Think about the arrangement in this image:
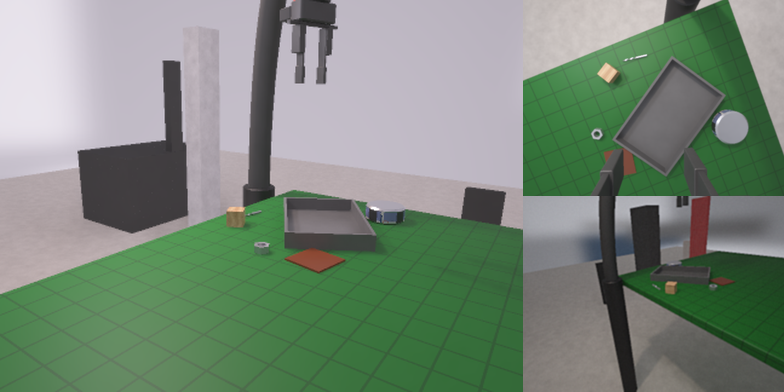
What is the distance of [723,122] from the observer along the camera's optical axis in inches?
14.97

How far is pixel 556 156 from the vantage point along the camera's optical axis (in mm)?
427

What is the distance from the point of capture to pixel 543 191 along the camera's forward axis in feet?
1.43

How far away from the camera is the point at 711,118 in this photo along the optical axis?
1.361ft

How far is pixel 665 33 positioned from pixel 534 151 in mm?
466

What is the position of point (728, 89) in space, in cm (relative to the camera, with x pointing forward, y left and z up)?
(40.9, -20.1, 2.1)

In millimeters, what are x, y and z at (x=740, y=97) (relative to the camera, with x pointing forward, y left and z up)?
(410, -236, 1)

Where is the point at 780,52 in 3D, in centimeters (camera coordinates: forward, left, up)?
(111.3, -94.6, 33.7)

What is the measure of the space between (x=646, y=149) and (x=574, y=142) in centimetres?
19.4

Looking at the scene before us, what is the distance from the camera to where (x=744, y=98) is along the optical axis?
410 millimetres

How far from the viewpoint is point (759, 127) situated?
416mm

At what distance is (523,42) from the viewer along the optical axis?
3.698 feet

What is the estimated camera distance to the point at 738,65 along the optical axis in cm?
40.4

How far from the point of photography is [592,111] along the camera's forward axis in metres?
0.42

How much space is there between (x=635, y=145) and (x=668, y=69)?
0.22 meters

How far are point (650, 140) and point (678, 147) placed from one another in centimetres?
8.0

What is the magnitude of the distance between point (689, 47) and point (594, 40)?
93.1 centimetres
